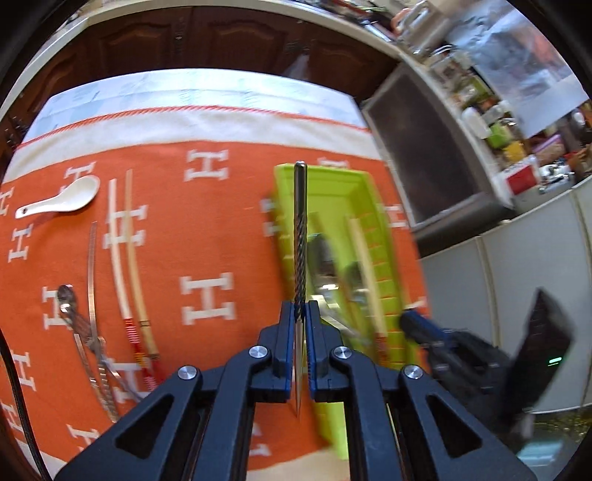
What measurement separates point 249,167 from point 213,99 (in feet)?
0.487

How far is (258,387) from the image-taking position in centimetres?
6.7

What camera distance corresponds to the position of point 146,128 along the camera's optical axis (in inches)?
8.57

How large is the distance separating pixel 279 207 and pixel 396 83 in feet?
2.634

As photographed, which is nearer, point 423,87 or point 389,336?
point 389,336

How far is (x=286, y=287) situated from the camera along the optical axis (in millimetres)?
227

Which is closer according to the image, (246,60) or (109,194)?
(109,194)

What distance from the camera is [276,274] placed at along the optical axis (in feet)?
0.747

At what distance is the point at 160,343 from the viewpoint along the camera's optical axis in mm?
166

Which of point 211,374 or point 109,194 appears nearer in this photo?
point 211,374

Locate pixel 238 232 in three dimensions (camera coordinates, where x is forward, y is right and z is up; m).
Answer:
(0.226, -0.058, 0.019)

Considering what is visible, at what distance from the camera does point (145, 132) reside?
215mm

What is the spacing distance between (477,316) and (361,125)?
1.911ft

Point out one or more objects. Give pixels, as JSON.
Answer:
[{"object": "twisted grey metal chopstick", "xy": [299, 236]}]

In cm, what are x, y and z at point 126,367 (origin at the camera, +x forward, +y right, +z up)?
(14.5, -15.3, -10.6)

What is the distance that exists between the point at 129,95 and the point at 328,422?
50.2 cm

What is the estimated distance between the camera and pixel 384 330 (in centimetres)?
24.2

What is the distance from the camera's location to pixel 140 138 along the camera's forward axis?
21.0 centimetres
